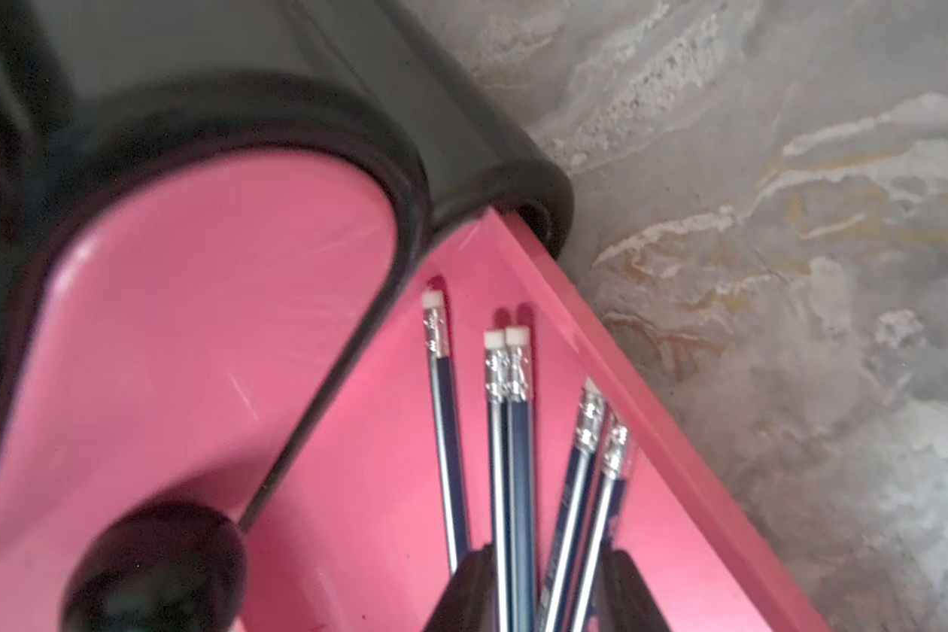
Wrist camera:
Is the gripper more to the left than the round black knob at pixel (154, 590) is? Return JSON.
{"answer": false}
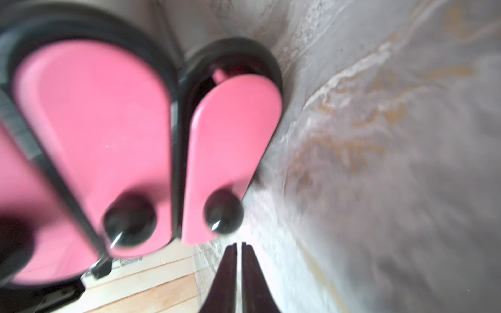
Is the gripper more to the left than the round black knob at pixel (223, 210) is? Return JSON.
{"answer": false}
